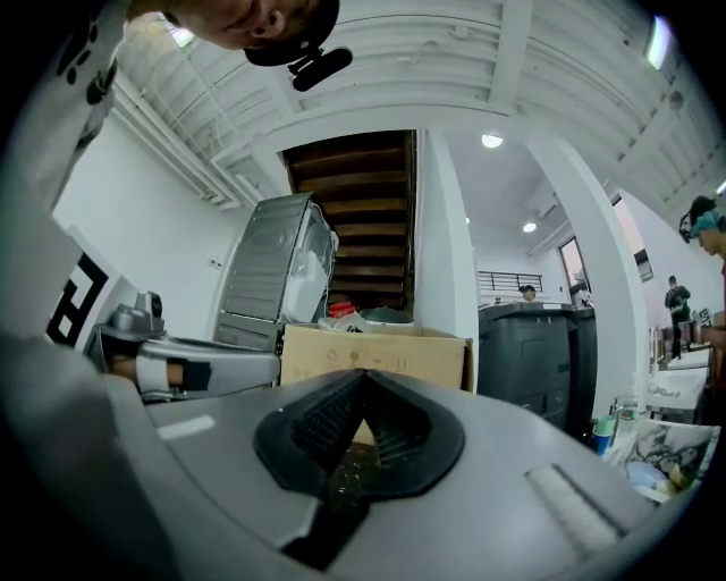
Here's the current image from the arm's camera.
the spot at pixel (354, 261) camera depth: 221cm.
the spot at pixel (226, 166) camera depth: 135cm.
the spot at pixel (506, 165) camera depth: 265cm.
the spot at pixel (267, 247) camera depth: 91cm.
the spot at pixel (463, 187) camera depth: 347cm.
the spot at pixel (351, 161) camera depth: 140cm.
